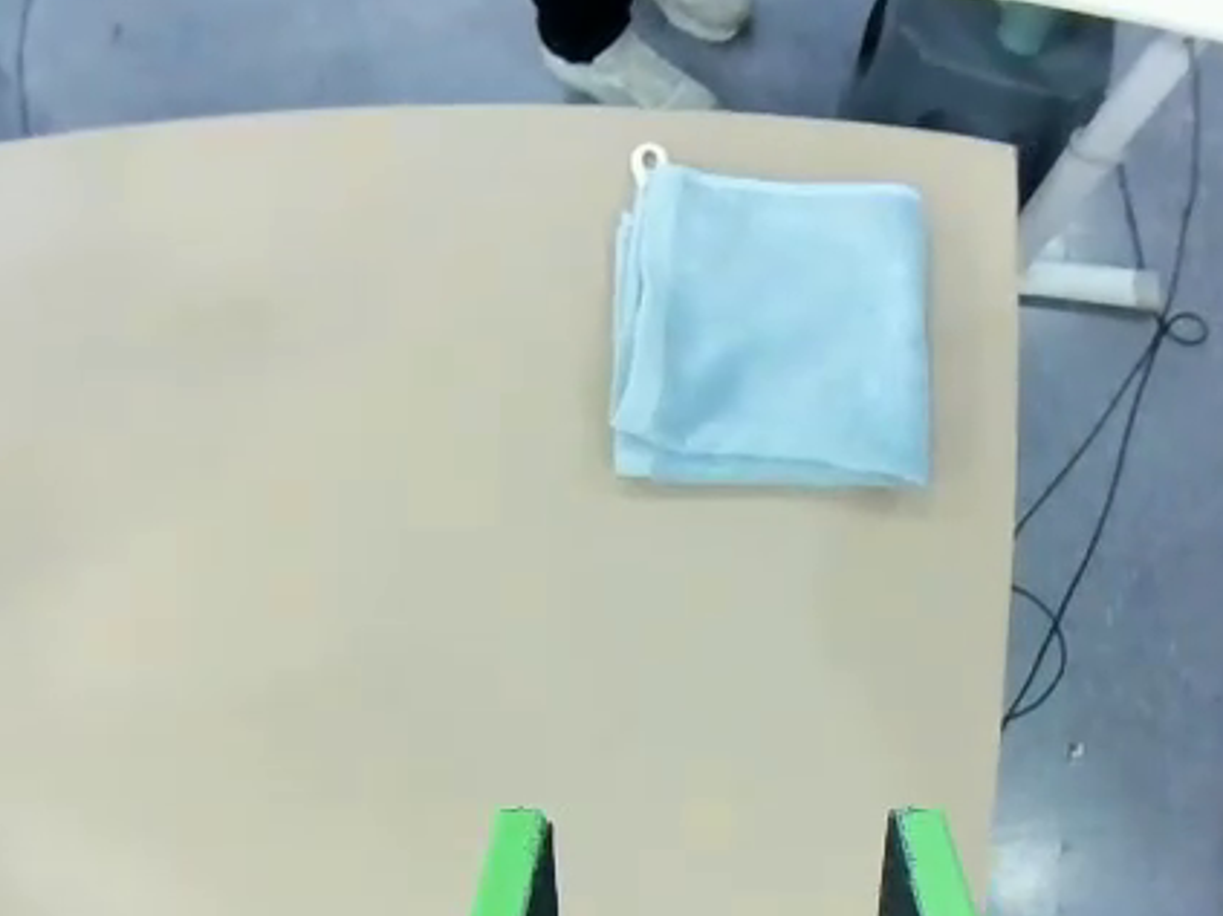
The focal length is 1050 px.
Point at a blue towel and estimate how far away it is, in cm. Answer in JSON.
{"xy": [773, 299], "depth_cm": 56.3}
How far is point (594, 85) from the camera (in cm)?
142.0
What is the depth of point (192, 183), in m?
0.601
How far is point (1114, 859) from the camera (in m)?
1.447
